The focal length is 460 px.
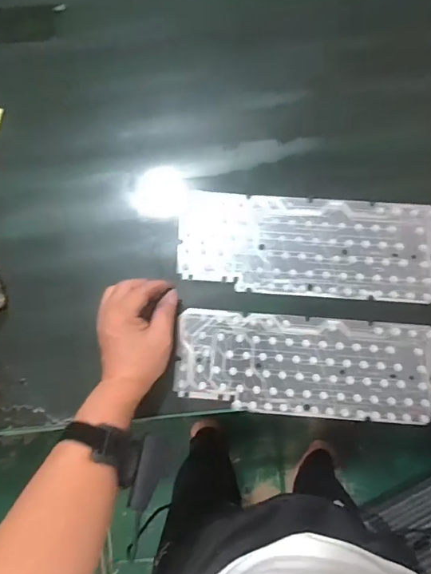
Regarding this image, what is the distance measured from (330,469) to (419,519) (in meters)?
0.232

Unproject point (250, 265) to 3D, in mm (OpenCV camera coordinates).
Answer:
(39, -24, 522)

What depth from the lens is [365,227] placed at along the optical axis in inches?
20.54

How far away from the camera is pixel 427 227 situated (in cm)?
51.7

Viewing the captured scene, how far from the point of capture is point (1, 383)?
0.516m

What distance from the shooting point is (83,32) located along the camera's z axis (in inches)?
26.16

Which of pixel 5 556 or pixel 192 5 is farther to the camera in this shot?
pixel 192 5

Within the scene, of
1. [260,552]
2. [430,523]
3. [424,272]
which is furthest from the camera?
[430,523]

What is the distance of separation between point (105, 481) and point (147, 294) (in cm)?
18.6

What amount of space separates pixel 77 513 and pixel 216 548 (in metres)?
0.212

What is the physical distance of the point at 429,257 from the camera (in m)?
0.515

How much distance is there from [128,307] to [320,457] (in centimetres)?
88.1

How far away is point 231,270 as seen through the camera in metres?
0.522

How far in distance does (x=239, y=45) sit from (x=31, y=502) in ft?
2.359

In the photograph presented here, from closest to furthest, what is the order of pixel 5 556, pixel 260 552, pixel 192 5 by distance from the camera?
pixel 5 556, pixel 260 552, pixel 192 5

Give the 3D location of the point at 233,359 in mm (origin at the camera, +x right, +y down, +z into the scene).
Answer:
(20, 83, 519)

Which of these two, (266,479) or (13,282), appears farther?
(266,479)

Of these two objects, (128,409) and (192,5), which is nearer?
(128,409)

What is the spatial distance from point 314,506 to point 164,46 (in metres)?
0.696

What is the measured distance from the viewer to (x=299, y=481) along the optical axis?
110.7 cm

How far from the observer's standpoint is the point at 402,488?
1063mm

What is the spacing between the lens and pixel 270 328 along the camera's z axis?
515 millimetres

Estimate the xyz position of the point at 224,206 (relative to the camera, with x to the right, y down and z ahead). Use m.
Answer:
(0.010, -0.092, 0.529)
